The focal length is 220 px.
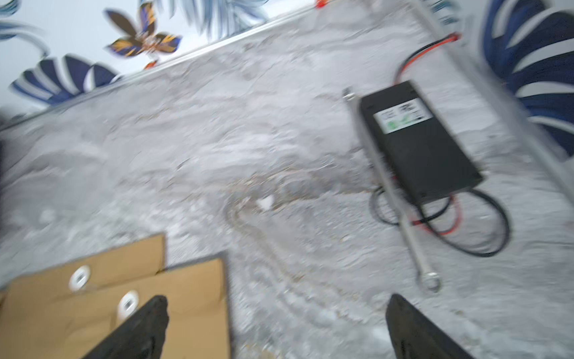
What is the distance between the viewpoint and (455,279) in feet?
0.726

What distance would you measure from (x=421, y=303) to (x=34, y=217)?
1.817ft

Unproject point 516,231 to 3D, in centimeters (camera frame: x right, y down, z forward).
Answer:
(22.6, 4.8, 22.9)

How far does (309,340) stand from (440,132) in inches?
9.87

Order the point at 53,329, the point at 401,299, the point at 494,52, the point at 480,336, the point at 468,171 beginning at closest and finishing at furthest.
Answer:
1. the point at 401,299
2. the point at 480,336
3. the point at 468,171
4. the point at 53,329
5. the point at 494,52

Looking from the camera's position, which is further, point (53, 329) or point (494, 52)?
point (494, 52)

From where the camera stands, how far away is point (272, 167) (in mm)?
305

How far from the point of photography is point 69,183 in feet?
1.176

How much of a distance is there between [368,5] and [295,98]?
223 mm

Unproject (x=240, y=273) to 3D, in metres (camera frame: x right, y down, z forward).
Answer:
(-0.055, 0.101, 0.257)

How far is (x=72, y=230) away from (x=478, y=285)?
0.513 m

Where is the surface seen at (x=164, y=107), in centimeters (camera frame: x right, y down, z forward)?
(-21.9, -12.0, 39.1)

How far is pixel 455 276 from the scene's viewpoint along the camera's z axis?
222 millimetres

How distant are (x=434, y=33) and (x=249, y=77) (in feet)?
0.977

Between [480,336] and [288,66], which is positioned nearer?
[480,336]

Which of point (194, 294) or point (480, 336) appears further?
point (194, 294)

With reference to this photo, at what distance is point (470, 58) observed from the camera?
331 mm

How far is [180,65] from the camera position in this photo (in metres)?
0.432

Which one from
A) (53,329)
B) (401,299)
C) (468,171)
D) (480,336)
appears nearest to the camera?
(401,299)

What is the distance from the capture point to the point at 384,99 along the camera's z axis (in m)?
0.288

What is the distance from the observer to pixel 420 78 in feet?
1.057

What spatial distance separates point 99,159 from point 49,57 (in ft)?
0.754

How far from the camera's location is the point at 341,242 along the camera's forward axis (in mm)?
252
